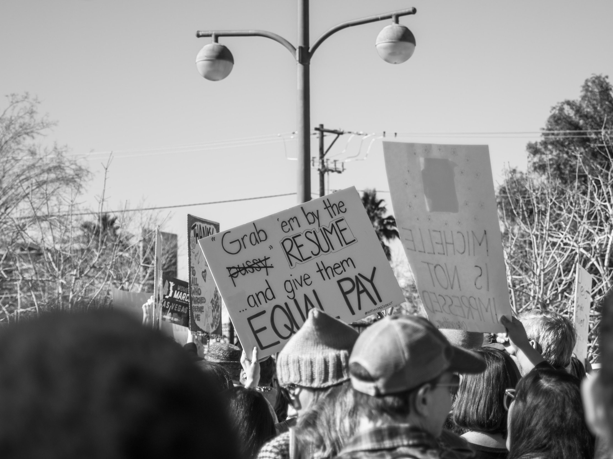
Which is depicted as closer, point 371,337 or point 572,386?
point 371,337

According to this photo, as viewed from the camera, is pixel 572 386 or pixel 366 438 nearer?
pixel 366 438

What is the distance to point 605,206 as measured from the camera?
21.4m

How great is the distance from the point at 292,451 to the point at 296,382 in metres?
0.28

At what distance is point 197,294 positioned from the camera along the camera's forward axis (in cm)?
734

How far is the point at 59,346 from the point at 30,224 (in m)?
23.1

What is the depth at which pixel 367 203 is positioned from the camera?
170ft

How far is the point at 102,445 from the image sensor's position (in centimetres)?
78

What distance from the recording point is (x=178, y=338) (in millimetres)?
14202

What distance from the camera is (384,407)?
85.3 inches

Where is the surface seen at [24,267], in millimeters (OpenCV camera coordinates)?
(-8809, 1191, 22203)

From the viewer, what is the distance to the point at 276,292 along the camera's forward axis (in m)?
4.83

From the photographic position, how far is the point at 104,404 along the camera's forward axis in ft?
2.60

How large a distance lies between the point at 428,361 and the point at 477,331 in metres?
2.34

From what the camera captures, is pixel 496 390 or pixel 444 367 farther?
pixel 496 390

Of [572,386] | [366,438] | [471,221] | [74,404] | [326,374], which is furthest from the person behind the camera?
[471,221]

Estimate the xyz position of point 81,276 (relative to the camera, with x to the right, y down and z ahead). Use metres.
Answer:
(-6.07, 1.28, 19.21)

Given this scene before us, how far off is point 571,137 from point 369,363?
113 feet

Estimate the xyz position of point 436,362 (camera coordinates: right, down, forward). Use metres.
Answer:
(0.40, 0.41, 2.21)

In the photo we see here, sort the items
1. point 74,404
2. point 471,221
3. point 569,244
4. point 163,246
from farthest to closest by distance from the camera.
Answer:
point 163,246 → point 569,244 → point 471,221 → point 74,404

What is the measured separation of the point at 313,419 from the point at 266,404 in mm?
1474

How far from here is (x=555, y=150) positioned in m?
34.6

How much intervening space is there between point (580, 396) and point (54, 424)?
9.93ft
